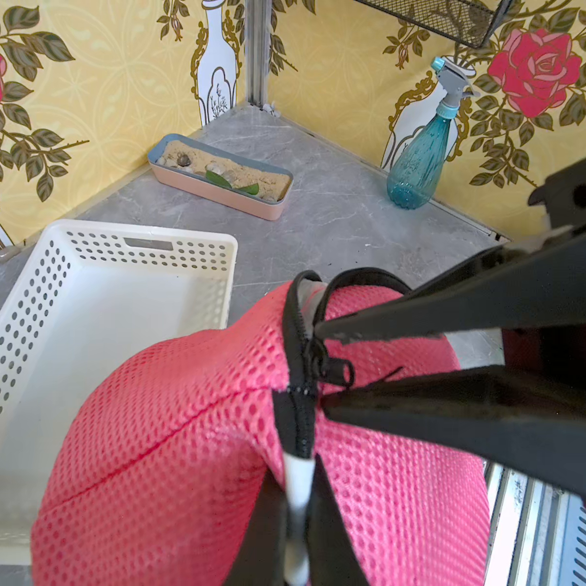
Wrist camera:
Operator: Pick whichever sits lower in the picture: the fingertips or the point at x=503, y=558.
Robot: the point at x=503, y=558
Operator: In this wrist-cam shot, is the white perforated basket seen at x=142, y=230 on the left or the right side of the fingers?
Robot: left
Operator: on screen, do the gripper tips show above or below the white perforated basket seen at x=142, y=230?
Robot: below
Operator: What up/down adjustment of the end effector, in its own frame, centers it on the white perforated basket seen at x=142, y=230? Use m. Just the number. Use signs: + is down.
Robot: 0.056
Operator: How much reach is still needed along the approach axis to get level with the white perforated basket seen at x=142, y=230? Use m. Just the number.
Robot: 0.379
